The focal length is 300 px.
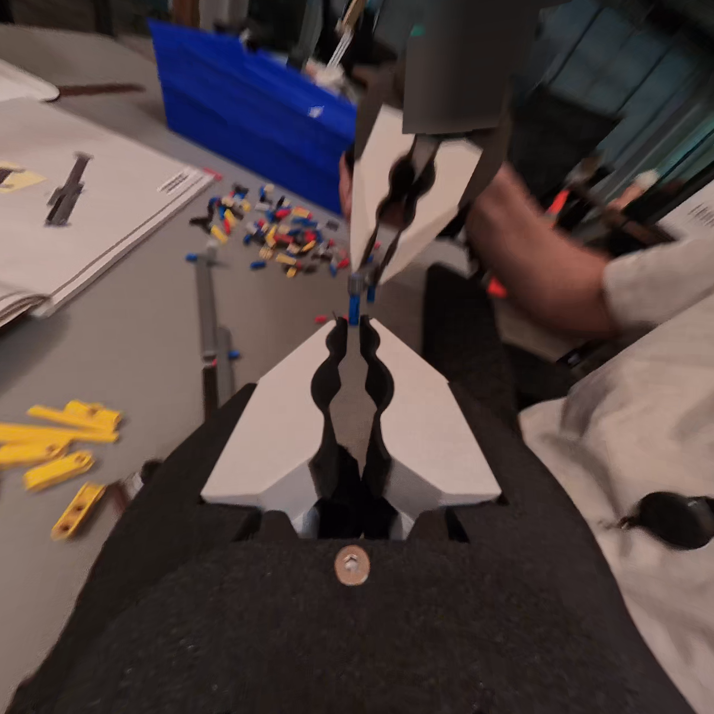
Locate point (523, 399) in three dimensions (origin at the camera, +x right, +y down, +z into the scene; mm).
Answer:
(218, 56, 394)

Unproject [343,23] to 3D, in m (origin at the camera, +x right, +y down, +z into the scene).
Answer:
(-0.049, -1.236, 1.112)

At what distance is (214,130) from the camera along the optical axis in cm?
39.8

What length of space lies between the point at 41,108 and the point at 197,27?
456.8cm

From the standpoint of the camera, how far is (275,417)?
0.083m

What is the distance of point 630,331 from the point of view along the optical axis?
1.038 feet

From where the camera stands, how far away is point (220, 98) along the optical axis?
1.209 ft

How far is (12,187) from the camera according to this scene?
23.9 centimetres

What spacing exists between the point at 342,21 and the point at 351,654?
5.471 ft

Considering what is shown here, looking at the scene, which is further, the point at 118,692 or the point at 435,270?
the point at 435,270

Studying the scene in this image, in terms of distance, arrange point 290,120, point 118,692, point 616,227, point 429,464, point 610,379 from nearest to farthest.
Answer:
point 118,692, point 429,464, point 610,379, point 290,120, point 616,227

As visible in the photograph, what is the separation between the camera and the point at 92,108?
368 millimetres

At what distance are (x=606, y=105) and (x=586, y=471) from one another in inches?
281.86

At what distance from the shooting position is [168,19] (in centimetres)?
349.1

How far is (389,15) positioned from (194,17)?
11.251 ft

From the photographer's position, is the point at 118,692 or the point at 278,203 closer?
the point at 118,692

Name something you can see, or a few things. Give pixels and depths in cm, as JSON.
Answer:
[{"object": "grey table", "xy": [127, 309], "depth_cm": 21.6}, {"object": "blue pin", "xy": [353, 307], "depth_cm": 14.7}]

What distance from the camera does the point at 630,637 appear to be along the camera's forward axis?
4.5cm
